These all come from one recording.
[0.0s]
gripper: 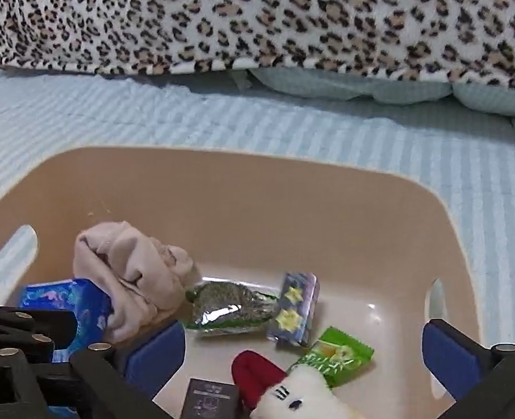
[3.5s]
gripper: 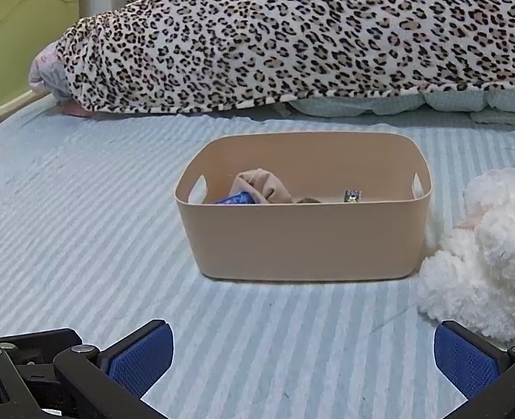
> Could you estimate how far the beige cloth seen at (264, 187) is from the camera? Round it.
Maybe 58 centimetres.
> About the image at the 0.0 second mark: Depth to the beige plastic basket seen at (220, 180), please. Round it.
Estimated at 30 centimetres.
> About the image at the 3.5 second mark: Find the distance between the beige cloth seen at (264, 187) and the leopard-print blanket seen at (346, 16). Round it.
My estimate is 45 centimetres.
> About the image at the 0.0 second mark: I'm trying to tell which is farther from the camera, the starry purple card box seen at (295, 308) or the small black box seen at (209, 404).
The starry purple card box is the more distant one.
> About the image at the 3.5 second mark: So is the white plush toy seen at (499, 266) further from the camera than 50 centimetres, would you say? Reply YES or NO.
NO
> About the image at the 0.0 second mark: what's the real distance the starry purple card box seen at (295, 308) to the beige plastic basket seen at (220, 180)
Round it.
They're about 10 centimetres apart.
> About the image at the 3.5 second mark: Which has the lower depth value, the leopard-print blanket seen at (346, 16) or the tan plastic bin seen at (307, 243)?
Going with the tan plastic bin.
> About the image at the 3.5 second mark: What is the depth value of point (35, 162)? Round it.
Close to 88 centimetres.
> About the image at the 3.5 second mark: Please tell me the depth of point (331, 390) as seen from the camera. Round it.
It's 36 centimetres away.
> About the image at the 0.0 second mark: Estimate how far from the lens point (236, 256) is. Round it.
Roughly 33 centimetres from the viewpoint.
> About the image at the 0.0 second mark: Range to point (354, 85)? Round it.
Roughly 57 centimetres.
